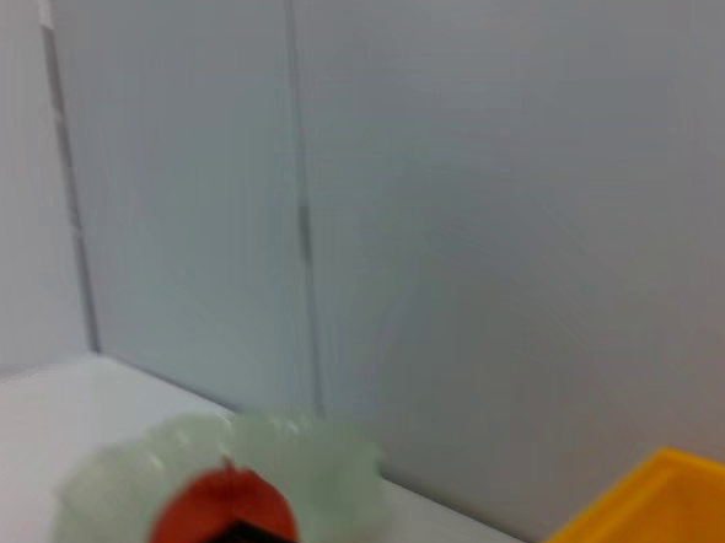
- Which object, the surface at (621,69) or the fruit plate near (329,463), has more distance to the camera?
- The fruit plate near (329,463).
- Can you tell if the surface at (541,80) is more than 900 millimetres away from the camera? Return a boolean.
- False
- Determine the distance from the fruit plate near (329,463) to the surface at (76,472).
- 173 millimetres.
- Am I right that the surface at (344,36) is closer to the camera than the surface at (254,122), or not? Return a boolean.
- True
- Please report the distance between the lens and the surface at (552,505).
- 501 millimetres.
